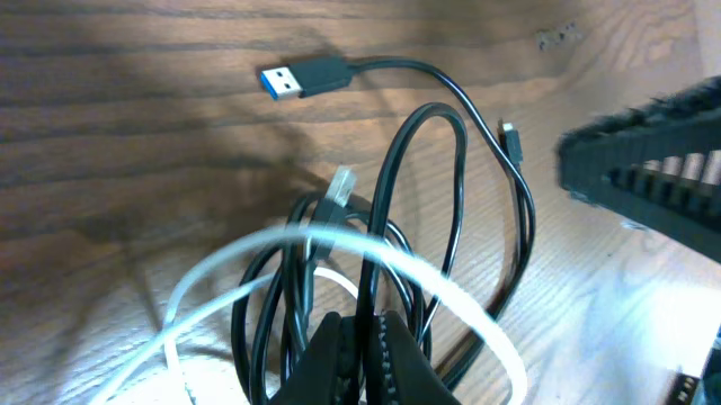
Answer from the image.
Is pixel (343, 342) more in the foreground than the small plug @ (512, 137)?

yes

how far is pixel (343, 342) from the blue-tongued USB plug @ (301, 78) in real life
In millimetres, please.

117 mm

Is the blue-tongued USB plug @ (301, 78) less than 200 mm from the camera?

yes

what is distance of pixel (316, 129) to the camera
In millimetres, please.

163 mm

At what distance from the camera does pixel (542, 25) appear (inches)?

12 in

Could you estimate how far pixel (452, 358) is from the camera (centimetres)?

21 cm

